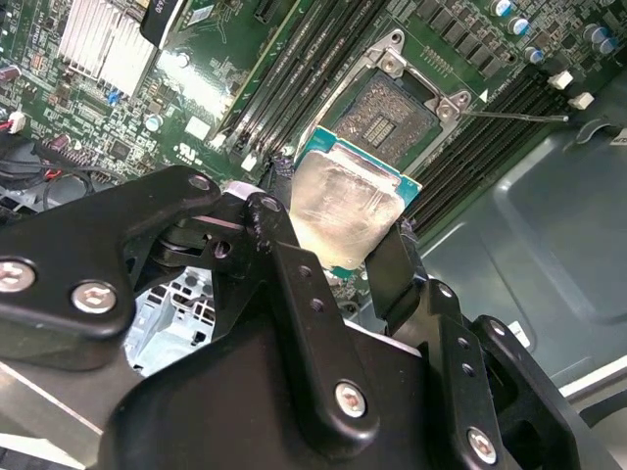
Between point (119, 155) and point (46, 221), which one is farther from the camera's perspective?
point (119, 155)

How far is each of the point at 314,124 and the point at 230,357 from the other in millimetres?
202

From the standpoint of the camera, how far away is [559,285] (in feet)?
0.640

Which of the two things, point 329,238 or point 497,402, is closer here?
point 497,402

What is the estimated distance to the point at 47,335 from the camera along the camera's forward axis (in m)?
0.054

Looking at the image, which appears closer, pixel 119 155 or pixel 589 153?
pixel 589 153

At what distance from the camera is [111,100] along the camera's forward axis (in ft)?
0.789

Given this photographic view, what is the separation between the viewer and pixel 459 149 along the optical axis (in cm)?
25.1

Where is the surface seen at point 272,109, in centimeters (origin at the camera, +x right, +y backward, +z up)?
(-2.4, -24.1, 7.7)

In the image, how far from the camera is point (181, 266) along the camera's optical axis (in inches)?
3.93

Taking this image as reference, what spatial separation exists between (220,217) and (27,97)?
0.714 ft

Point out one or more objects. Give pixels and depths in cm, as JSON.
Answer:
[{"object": "thin locking lever", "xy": [514, 117], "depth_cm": 24.0}, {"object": "cpu", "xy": [348, 210], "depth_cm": 14.3}]

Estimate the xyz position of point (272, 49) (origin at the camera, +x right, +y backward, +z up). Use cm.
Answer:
(-2.0, -20.0, 9.5)

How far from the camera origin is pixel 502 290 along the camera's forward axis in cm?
22.3

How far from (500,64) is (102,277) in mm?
238

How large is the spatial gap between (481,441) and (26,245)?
0.275 ft

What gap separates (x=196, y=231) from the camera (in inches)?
3.96

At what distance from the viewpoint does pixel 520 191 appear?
25.4 cm
